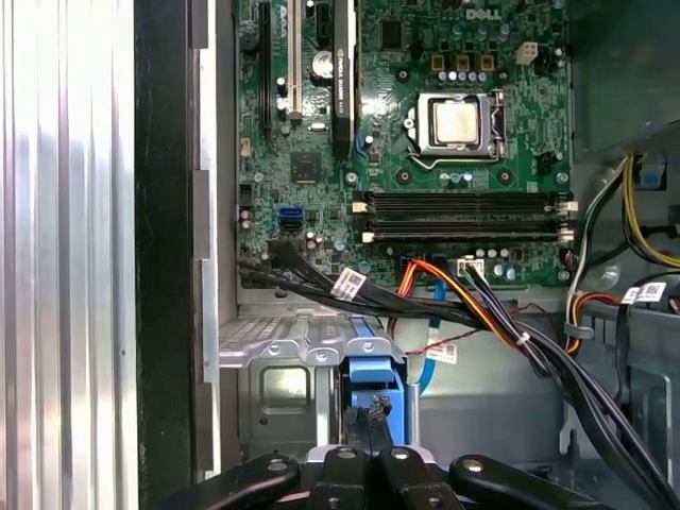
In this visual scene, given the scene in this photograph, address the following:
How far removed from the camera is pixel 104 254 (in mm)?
316

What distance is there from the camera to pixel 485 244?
0.303 metres

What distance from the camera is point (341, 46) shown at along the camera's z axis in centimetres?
23.4

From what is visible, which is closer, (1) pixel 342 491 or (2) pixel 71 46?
(1) pixel 342 491

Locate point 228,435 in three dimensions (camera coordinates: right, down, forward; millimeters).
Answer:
(-72, 114, 275)

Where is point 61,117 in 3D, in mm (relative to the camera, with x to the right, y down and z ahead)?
(-210, -108, 315)

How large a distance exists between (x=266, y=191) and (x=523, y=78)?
20.7 centimetres

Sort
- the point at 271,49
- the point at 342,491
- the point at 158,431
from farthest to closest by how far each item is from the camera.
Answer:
the point at 271,49 → the point at 158,431 → the point at 342,491

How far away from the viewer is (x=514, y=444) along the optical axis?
0.325m

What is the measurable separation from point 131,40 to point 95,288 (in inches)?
8.95

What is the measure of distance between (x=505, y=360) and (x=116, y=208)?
32.0 cm

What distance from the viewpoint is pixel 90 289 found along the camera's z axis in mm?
315

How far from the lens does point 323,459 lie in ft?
0.383

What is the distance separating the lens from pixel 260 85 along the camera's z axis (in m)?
0.298

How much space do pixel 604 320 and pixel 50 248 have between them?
393 millimetres

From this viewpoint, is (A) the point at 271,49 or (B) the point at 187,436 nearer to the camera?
(B) the point at 187,436

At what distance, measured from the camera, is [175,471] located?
143 millimetres

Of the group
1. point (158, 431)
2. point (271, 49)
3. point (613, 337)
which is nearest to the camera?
point (158, 431)

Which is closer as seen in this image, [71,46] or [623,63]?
[623,63]

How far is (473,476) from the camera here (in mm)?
107

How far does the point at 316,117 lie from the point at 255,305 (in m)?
0.142

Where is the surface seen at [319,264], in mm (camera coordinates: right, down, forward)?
(-14, 2, 299)

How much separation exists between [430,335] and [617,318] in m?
0.111
